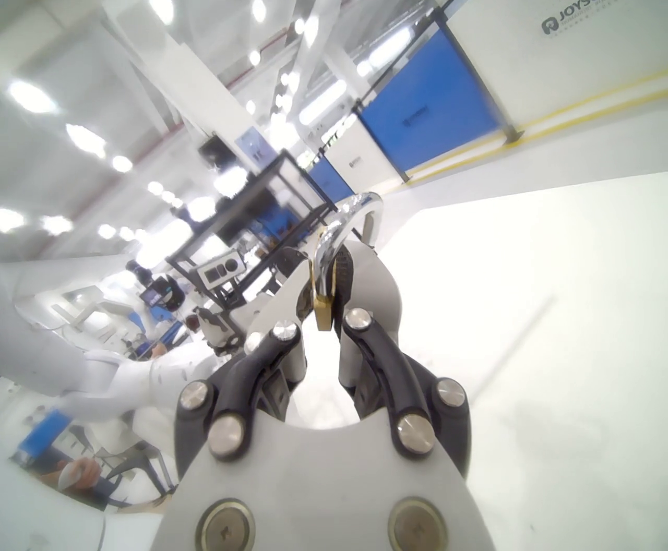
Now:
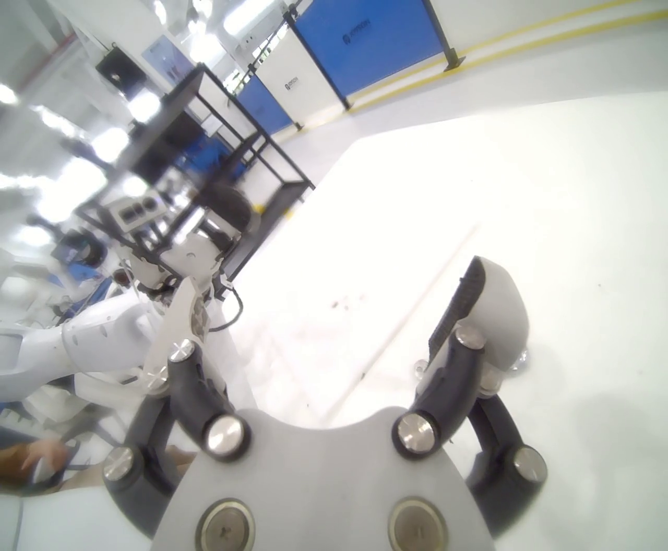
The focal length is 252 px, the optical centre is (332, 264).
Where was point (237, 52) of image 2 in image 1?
[309, 138]
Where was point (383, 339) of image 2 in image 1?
hidden
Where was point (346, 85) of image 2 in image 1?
[405, 161]
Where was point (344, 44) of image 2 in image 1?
[404, 127]
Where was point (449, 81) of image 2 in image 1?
[508, 154]
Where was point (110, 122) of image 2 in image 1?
[202, 193]
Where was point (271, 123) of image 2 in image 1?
[335, 194]
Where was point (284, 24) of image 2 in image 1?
[351, 115]
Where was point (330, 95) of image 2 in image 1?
[390, 170]
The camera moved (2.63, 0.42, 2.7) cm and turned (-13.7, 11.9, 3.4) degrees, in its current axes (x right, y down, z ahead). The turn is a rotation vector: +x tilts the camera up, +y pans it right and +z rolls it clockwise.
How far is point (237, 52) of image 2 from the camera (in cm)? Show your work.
In image 1: (309, 138)
Lens distortion: too large to triangulate
Depth by eye ≈ 401.8 cm
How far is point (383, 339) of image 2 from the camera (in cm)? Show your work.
In image 1: hidden, so can't triangulate
Depth by eye ≈ 29.1 cm
